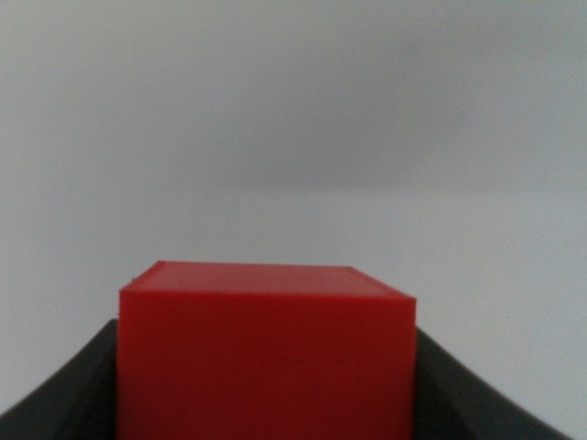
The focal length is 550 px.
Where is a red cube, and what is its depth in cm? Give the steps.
Pixel: (265, 347)
Edges: (118, 350), (415, 350)
Size in the image = 415 - 118 = 297 px
Physical size ≈ 5.3 cm
Distance from the camera = focal length * physical size / size in the image = 550 * 5.3 / 297 = 9.8 cm
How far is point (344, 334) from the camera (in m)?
0.098
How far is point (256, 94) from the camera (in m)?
0.226
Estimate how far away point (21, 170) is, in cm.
21.4
